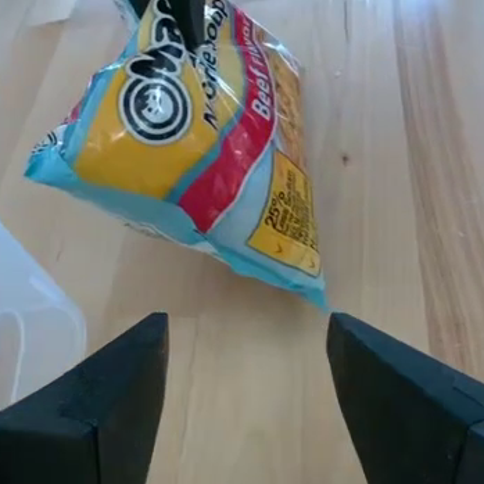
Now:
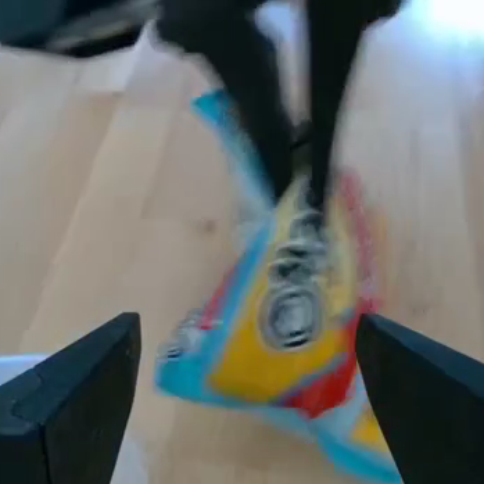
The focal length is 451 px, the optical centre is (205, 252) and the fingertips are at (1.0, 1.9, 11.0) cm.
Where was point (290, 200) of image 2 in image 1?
[151, 5]
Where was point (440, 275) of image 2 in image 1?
[365, 129]
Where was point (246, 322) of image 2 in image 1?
[105, 104]
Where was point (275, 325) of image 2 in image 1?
[141, 114]
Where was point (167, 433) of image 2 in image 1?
[108, 287]
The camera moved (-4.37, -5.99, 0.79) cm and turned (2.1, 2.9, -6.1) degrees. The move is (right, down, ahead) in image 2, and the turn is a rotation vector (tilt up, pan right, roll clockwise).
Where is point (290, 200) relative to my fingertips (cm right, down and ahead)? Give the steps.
In image 1: (151, 5)
Lens distortion: small
Corrected for the turn = (151, 5) rotated by (-2.1, -2.9, 6.1) degrees = (154, 19)
Disparity in y = 19 − 200 = -181 px
Pixels from centre = 19 − 252 = -233 px
Depth = (focal length × move down − pixels from centre × move ahead) / disparity = (451 × (-5.99) − (-233) × 0.79) / (-181) = (-2701.49 − (-184.07)) / (-181) = -2517.42 / (-181) = 13.9 cm
Right of the camera = (x − centre x) × depth / focal length = (290 − 205) × 13.9 / 451 = 2.6 cm
Down from the camera = (y − centre y) × depth / focal length = (200 − 252) × 13.9 / 451 = -1.6 cm
Offset = (right, down, depth) − fingertips = (2.6, -1.6, 13.9) − (1.0, 1.9, 11.0) = (1.6, -3.5, 2.9) cm
If I closed now, would that point be between the fingertips? no
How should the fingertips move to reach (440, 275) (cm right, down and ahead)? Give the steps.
In image 1: (365, 129)
Lens distortion: small
Corrected for the turn = (365, 129) rotated by (-2.1, -2.9, 6.1) degrees = (349, 164)
Disparity in y = 164 − 275 = -111 px
Pixels from centre = 164 − 252 = -88 px
Depth = (focal length × move down − pixels from centre × move ahead) / disparity = (451 × (-5.99) − (-88) × 0.79) / (-111) = (-2701.49 − (-69.52)) / (-111) = -2631.97 / (-111) = 23.7 cm
Right of the camera ≈ 12.5 cm
Down from the camera ≈ 1.2 cm
Offset = (right, down, depth) − fingertips = (12.5, 1.2, 23.7) − (1.0, 1.9, 11.0) = (11.5, -0.7, 12.7) cm
If I closed now, would that point be between the fingertips? no
